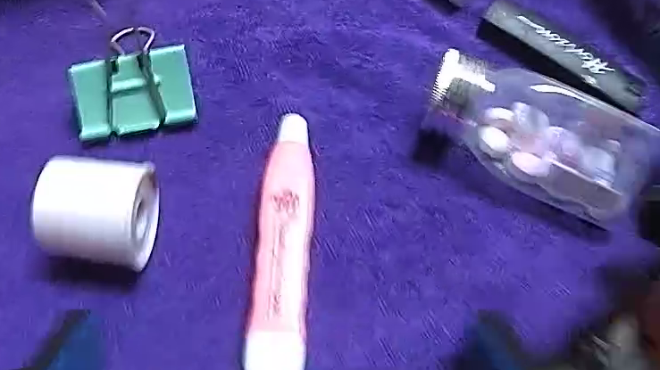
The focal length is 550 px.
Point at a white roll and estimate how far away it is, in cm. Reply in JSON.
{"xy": [96, 209], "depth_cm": 14.4}
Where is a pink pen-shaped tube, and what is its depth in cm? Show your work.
Pixel: (281, 259)
Edge pixels: (255, 253), (310, 256)
Apparent size = √((310 - 255)² + (256 - 253)²) = 55 px
True size ≈ 1.6 cm
Depth = focal length × true size / apparent size = 550 × 1.6 / 55 = 16.0 cm
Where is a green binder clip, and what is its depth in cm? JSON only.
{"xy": [132, 98], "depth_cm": 18.2}
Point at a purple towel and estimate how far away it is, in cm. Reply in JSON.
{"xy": [346, 53], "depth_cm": 20.7}
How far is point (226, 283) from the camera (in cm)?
16.2
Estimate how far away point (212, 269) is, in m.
0.16
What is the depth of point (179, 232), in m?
0.17
